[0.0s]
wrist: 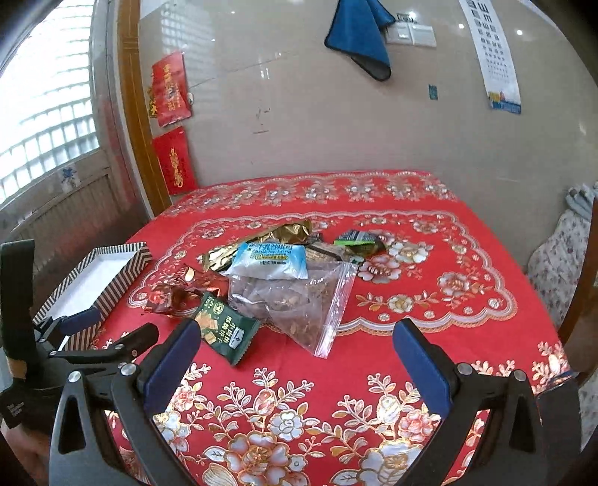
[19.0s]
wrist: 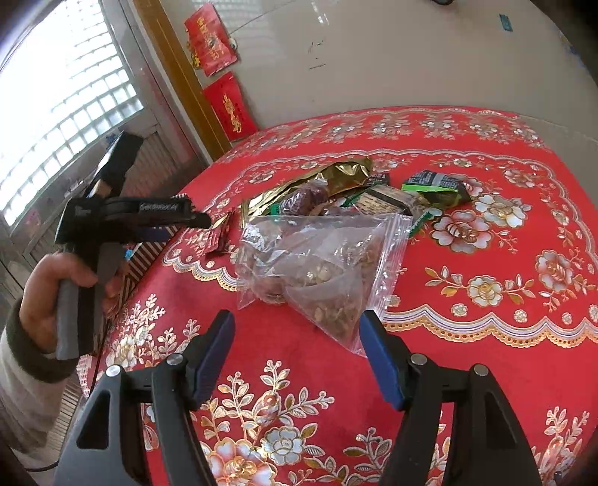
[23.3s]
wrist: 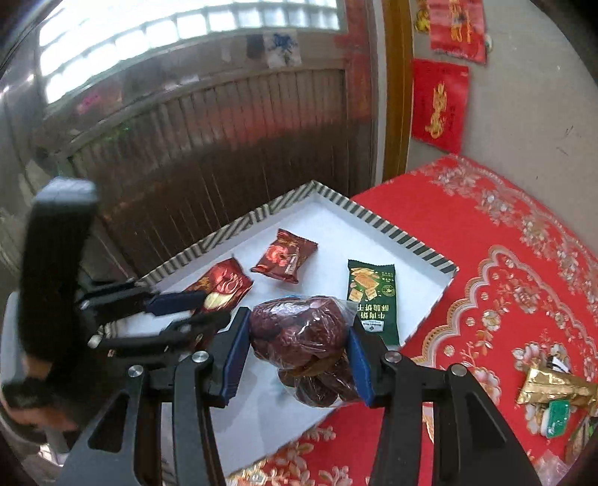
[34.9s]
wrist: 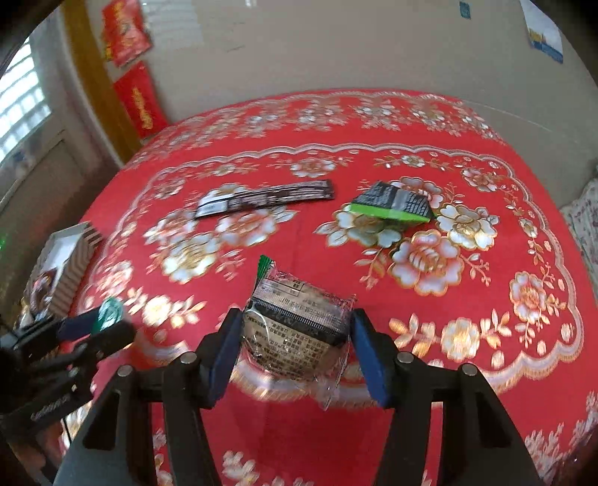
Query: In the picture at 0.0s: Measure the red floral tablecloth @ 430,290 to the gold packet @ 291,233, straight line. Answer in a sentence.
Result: The actual distance between the red floral tablecloth @ 430,290 and the gold packet @ 291,233 is close to 205 millimeters.
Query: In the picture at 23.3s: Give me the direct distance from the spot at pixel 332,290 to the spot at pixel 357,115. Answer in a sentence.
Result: The 3D distance between the spot at pixel 332,290 and the spot at pixel 357,115 comes to 499 millimeters.
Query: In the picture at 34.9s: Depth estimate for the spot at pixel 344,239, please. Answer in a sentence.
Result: The range from the camera to the spot at pixel 344,239 is 178 millimeters.
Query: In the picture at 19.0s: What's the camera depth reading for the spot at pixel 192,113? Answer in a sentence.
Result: Along the camera's viewing axis, the spot at pixel 192,113 is 680 millimeters out.
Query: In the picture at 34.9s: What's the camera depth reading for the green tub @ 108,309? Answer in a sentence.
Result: The green tub @ 108,309 is at a depth of 135 millimeters.
